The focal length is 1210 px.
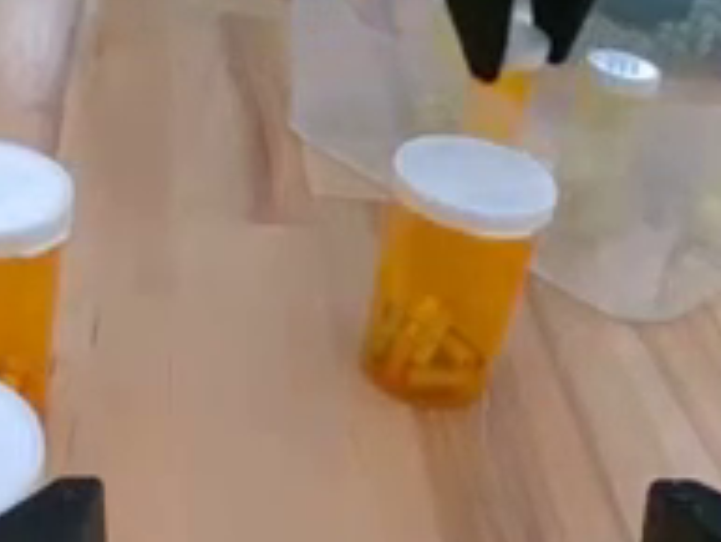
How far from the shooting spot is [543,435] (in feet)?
1.167

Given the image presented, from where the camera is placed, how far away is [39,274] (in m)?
0.288

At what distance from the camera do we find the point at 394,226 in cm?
34.4

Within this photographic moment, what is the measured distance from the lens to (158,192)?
438mm

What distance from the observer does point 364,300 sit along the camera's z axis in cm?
39.9

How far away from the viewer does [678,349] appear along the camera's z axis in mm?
406

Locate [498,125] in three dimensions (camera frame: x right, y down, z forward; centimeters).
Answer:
(4.6, -4.9, 42.0)

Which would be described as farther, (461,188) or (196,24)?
(196,24)

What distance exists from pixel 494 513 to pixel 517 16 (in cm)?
18.7

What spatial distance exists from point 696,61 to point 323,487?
30.6cm

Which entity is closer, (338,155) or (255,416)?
(255,416)

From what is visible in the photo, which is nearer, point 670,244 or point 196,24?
point 670,244

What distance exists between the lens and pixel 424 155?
0.345 m

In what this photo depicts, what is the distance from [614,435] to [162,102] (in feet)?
0.787

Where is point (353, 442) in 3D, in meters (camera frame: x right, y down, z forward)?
(-0.003, 0.048, 0.339)

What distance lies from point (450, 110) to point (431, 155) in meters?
0.091

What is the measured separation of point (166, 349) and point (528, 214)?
0.114 metres

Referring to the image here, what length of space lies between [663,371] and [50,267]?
20.4 cm

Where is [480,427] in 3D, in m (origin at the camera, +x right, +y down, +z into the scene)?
(0.034, 0.046, 0.354)

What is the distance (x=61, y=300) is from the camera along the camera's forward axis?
0.370 meters

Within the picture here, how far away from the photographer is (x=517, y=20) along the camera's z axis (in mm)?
430
